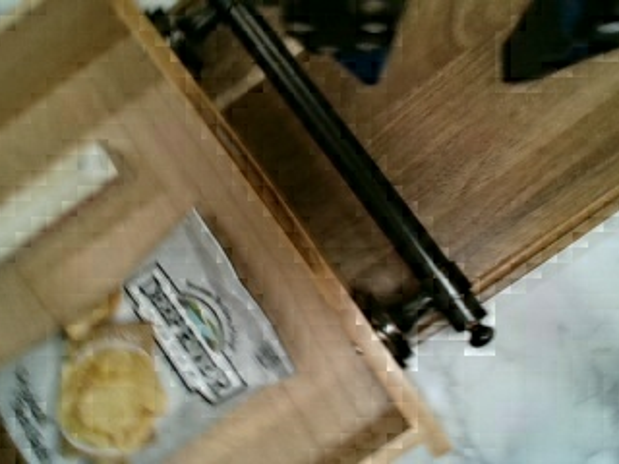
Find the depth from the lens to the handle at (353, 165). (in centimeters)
35.2 cm
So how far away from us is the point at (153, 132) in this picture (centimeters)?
42.9 cm
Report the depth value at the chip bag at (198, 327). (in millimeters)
381 mm
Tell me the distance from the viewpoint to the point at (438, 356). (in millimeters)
411 mm
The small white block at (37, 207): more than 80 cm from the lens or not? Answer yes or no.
no
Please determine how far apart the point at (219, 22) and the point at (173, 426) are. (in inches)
10.0 in
